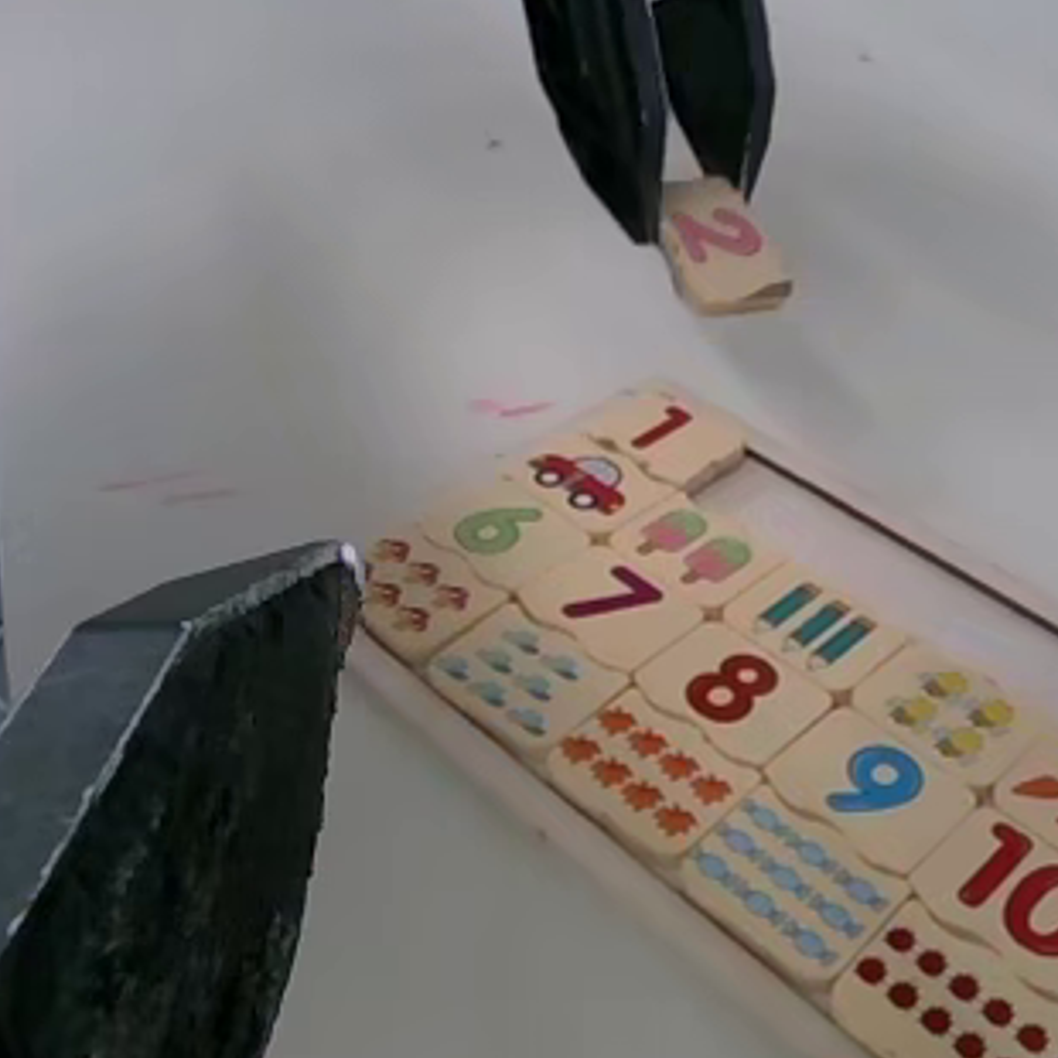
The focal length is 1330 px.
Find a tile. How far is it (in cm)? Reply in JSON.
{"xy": [841, 773], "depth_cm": 25.9}
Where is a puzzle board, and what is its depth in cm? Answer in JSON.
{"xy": [923, 817], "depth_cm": 25.2}
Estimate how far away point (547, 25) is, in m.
0.308
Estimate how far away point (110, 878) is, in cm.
6.3
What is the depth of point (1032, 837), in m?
0.249
